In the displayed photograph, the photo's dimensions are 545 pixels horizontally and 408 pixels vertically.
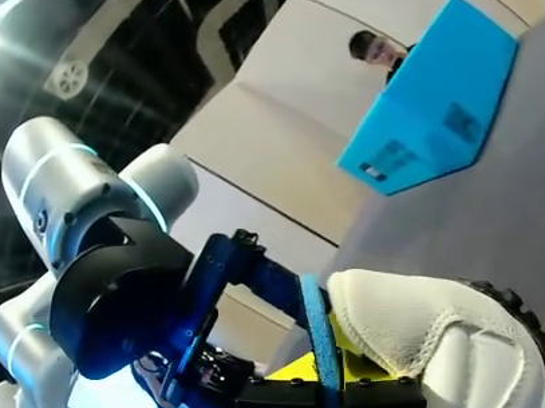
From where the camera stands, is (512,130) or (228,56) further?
(228,56)

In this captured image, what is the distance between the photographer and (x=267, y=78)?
6.196 ft

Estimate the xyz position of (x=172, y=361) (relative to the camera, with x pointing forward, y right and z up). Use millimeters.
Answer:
(155, -71, -97)

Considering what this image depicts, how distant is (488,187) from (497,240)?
0.256 ft

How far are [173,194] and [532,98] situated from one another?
0.435m

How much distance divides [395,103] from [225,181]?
1.447 metres

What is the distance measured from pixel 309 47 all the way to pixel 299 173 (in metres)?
0.926

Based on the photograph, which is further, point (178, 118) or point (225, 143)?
point (178, 118)

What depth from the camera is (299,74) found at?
1.822 meters

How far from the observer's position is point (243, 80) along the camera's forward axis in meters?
1.941

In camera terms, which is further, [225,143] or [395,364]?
[225,143]

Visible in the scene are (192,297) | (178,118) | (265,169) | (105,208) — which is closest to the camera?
(192,297)

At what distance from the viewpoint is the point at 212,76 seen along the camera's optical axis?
5.130 m

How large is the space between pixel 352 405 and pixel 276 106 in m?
1.966

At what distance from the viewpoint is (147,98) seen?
4.480 meters

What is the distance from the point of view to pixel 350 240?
2.435 ft

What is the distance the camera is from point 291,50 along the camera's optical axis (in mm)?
1802

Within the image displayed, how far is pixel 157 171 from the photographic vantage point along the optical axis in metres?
0.318

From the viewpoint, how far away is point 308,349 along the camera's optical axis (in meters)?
0.509

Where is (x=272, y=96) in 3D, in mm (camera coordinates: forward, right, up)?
(1906, -27, 759)

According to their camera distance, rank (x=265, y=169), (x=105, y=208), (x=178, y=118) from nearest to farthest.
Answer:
(x=105, y=208) < (x=265, y=169) < (x=178, y=118)

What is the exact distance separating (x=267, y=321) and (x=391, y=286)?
1911 mm

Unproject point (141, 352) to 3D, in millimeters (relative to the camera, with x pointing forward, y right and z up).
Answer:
(124, -74, -73)
